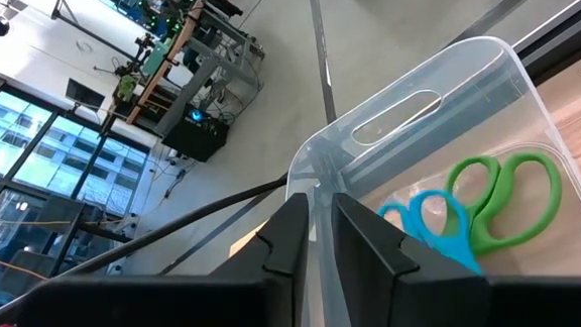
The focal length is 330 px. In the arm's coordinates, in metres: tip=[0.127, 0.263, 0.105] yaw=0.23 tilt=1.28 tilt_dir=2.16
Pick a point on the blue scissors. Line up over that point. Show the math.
Blue scissors: pixel (452, 245)
Spot straight below the gripper: (495, 295)
Gap right in the image ≈ -0.007 m
Gap up in the image ≈ 0.026 m
Image right, in the arm's axes = (cos(yaw), sin(yaw)) = (cos(0.23), sin(0.23)) = (0.974, 0.228)
Image up, in the arm's axes = (-sin(yaw), cos(yaw)) = (-0.228, 0.974)
Move = gap right × image right + gap up × image up = -0.007 × (0.974, 0.228) + 0.026 × (-0.228, 0.974) = (-0.013, 0.024) m
Target = tip + move = (0.127, 0.263) + (-0.013, 0.024) = (0.114, 0.287) m
Length of the move = √((-0.013)² + 0.024²) = 0.027 m
Already lined up (within 0.02 m)? 0.027 ≥ 0.02, so no
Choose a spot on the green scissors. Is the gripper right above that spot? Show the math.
Green scissors: pixel (483, 210)
Spot straight below the gripper: (495, 295)
Gap right in the image ≈ 0.014 m, after correcting for the viewing angle (in raw pixels, the point is left of the landing spot)
Gap up in the image ≈ 0.043 m
Image right, in the arm's axes = (cos(yaw), sin(yaw)) = (cos(0.23), sin(0.23)) = (0.974, 0.228)
Image up, in the arm's axes = (-sin(yaw), cos(yaw)) = (-0.228, 0.974)
Move = gap right × image right + gap up × image up = 0.014 × (0.974, 0.228) + 0.043 × (-0.228, 0.974) = (0.004, 0.045) m
Target = tip + move = (0.127, 0.263) + (0.004, 0.045) = (0.131, 0.308) m
Length of the move = √(0.004² + 0.045²) = 0.045 m
Lined up (within 0.02 m)? 0.045 ≥ 0.02, so no
